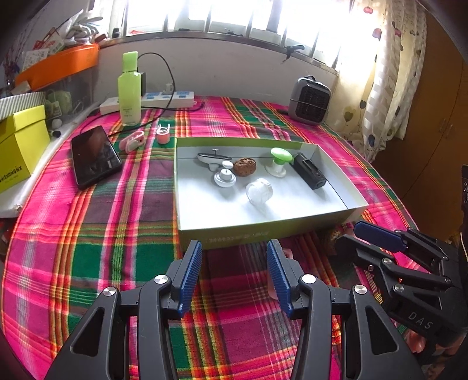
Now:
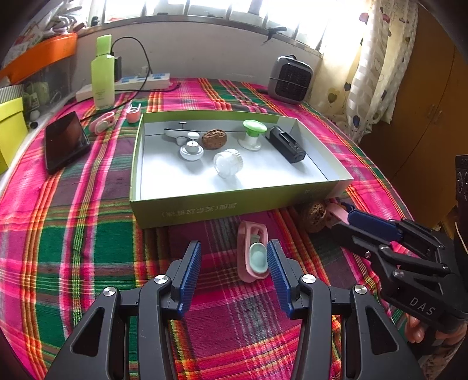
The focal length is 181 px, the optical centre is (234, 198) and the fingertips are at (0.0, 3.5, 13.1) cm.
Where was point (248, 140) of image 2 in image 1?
[274, 167]
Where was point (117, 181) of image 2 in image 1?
[155, 204]
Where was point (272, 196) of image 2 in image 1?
[299, 224]
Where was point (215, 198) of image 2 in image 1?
[253, 227]
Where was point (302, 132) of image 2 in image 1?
[323, 159]
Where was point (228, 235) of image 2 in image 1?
[260, 258]
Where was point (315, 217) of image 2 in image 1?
[334, 242]
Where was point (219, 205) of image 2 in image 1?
[254, 233]
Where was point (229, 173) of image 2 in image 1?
[260, 201]
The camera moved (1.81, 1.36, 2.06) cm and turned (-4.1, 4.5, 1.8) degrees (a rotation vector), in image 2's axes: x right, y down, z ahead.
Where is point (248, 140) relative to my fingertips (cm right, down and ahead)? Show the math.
Same point in image 1: (274, 167)
Lens distortion: too large to triangulate
Estimated depth ≈ 23.1 cm
Right of the camera ≈ 1.9 cm
Down from the camera ≈ -7.8 cm
Offset = (right, down, depth) - fingertips = (1.9, -7.8, 23.1) - (0.0, 3.5, 13.1) = (1.9, -11.3, 10.0) cm
Between the fingers? no
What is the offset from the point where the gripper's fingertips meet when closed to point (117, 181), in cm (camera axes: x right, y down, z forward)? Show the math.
Same point in image 1: (155, 204)
Lens distortion: too large to triangulate
Estimated depth ≈ 15.6 cm
Right of the camera ≈ -11.9 cm
Down from the camera ≈ -1.8 cm
Offset = (right, down, depth) - fingertips = (-11.9, -1.8, 15.6) - (0.0, 3.5, 13.1) = (-11.9, -5.3, 2.5) cm
Between the fingers? no
